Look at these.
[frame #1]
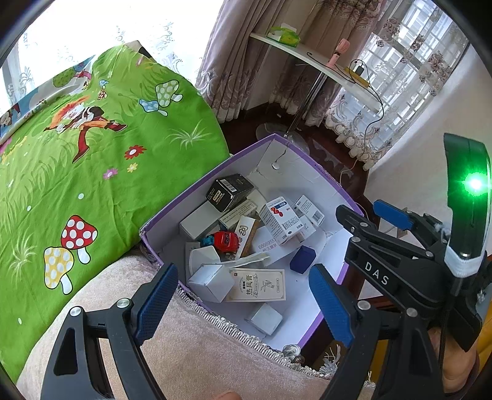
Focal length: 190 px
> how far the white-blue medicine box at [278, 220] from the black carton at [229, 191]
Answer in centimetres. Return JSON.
{"answer_cm": 9.1}
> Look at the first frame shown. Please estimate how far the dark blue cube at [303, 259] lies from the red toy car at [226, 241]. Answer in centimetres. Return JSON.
{"answer_cm": 14.9}
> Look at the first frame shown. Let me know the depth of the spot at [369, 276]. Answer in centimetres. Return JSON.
{"answer_cm": 9.7}
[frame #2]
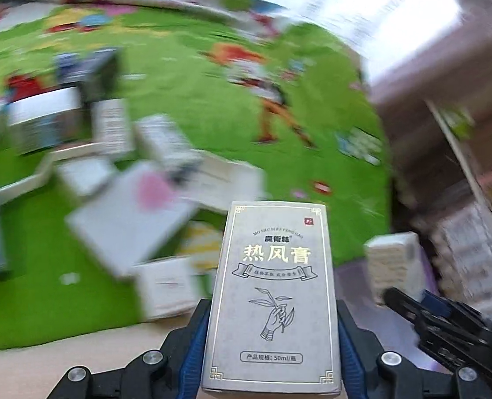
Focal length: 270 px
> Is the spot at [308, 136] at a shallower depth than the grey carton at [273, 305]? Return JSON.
{"answer": false}
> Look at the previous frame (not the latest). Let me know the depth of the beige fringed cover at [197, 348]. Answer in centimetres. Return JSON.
{"answer_cm": 11.1}
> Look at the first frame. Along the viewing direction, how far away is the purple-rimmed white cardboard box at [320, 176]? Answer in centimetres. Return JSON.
{"answer_cm": 34.4}
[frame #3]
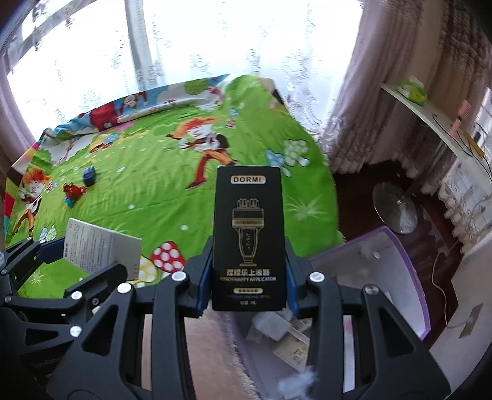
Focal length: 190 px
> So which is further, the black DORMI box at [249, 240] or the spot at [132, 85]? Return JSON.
{"answer": "spot at [132, 85]"}
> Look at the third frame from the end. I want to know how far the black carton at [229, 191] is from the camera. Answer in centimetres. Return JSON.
{"answer_cm": 28.1}
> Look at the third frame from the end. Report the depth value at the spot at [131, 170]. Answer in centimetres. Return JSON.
{"answer_cm": 23.4}
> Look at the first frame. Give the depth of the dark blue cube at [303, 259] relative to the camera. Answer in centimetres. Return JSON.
{"answer_cm": 33.4}
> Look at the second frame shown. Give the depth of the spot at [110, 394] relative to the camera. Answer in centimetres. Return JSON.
{"answer_cm": 5.9}
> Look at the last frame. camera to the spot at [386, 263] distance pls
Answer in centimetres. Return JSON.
{"answer_cm": 27.9}
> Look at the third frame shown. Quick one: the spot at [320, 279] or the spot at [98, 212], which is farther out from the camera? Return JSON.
{"answer": "spot at [98, 212]"}
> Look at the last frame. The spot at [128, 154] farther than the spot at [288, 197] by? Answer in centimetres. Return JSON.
{"answer_cm": 8.5}
